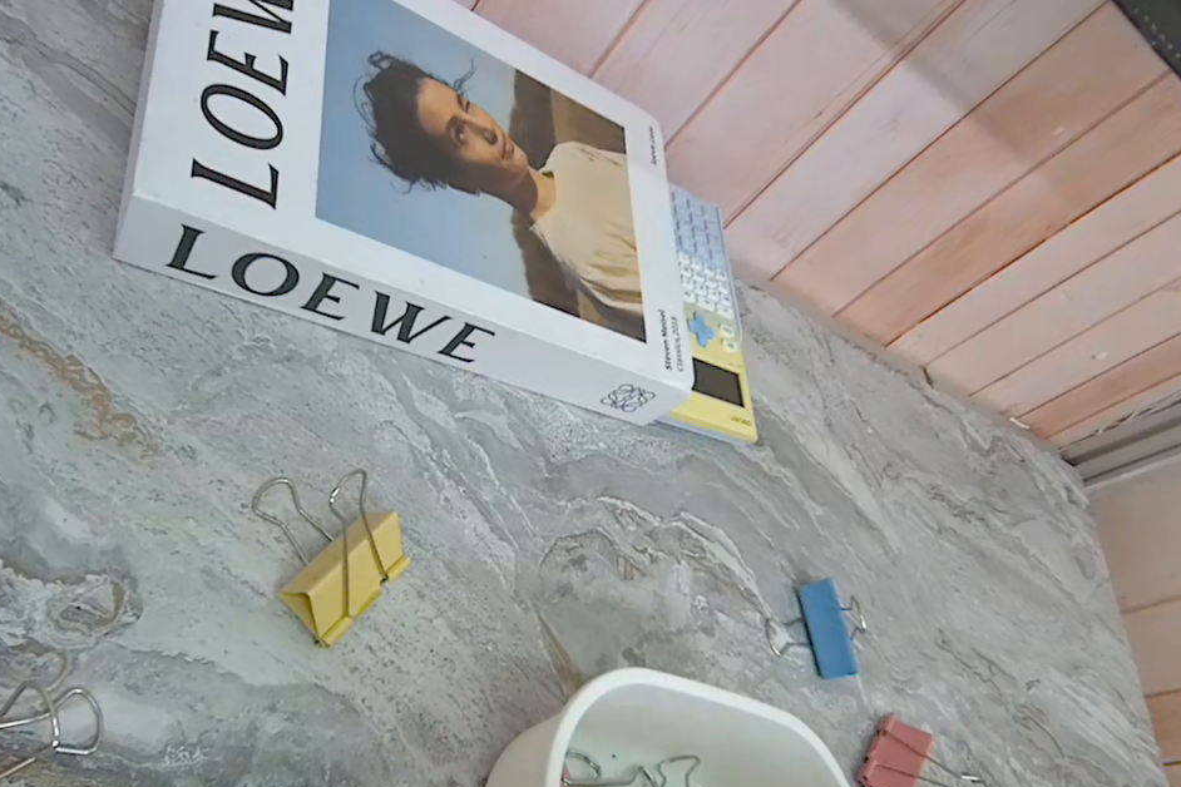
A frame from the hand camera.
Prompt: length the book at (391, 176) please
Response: About 262 millimeters

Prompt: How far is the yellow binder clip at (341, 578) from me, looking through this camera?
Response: About 311 millimeters

